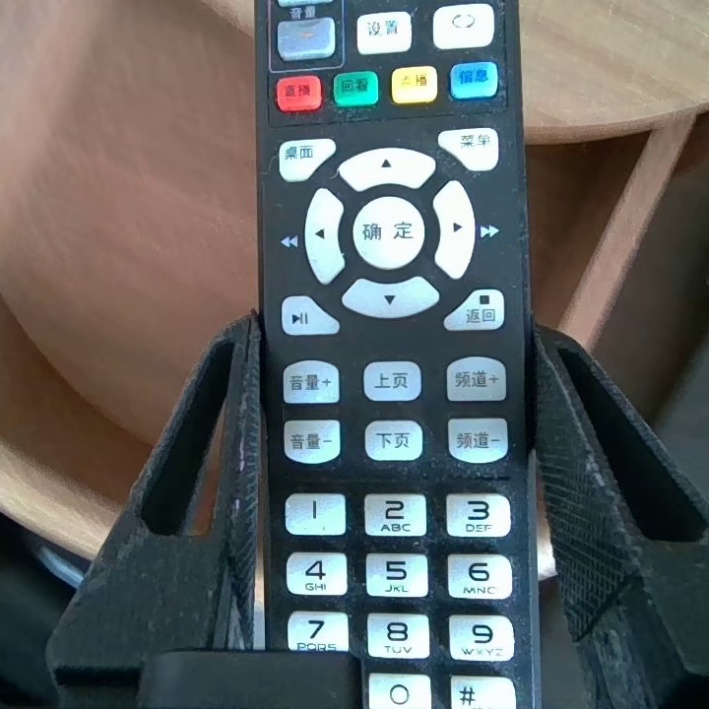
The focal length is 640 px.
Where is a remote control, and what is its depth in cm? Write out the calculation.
Location: (401, 589)
Edge pixels: (264, 356), (528, 352)
Span in the image = sqrt((528 - 264)^2 + (356 - 352)^2) = 264 px
Actual span: about 4.5 cm
Depth = focal length * actual span / span in the image = 640 * 4.5 / 264 = 10.9 cm
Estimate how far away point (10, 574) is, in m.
0.587
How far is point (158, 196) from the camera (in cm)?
31.6
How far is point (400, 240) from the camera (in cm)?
11.0
